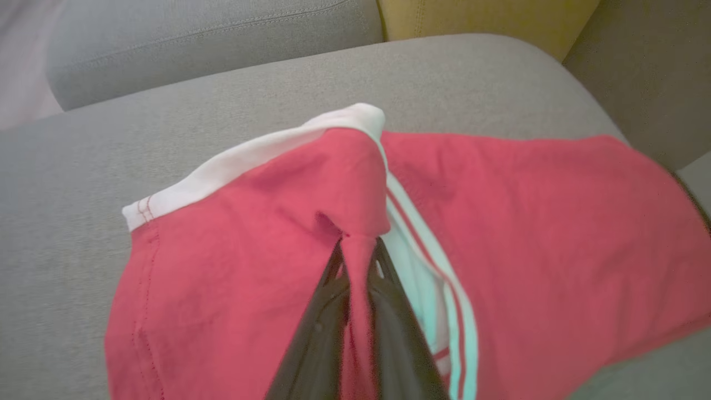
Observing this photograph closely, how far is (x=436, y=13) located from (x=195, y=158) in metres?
0.35

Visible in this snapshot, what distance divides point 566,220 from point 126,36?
0.59 metres

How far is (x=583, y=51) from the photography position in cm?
44.0

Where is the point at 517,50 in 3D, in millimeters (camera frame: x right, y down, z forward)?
(176, -187, 290)

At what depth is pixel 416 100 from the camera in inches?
9.69

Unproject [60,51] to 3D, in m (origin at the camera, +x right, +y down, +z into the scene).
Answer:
(-0.474, -0.276, 0.408)

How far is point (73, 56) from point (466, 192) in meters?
0.60

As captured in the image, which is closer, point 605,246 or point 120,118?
point 605,246

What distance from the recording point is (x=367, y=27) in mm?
423

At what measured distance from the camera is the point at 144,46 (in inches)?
15.26

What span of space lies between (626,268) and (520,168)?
0.08m

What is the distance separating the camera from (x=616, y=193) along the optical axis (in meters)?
0.17

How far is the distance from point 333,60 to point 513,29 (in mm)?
277

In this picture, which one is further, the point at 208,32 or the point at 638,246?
the point at 208,32

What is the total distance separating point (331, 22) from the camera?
40.3cm

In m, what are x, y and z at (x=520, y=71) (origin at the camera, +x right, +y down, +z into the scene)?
(0.166, -0.152, 0.271)

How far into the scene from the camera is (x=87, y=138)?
253mm

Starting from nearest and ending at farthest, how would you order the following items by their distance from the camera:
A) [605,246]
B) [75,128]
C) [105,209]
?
[605,246] → [105,209] → [75,128]

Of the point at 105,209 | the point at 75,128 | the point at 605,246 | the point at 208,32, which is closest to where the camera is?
the point at 605,246

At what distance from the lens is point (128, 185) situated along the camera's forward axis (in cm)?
21.8

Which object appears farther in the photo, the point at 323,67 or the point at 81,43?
the point at 81,43

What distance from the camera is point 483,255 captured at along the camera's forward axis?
6.02 inches

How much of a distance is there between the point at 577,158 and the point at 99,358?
32.9 centimetres
